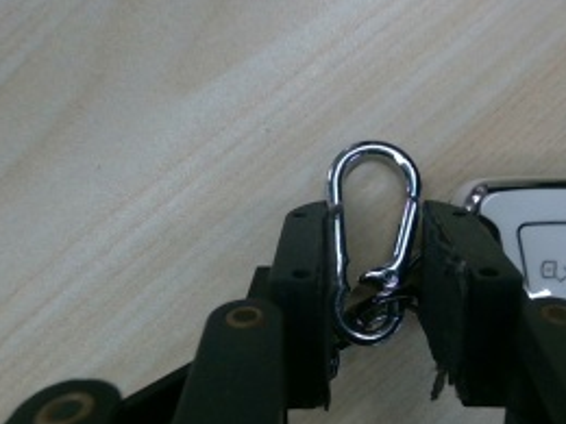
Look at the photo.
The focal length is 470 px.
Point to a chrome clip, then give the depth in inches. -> x=373, y=233, 4.3 inches
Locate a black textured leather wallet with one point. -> I'd need a view that shows the black textured leather wallet, and this one doesn't.
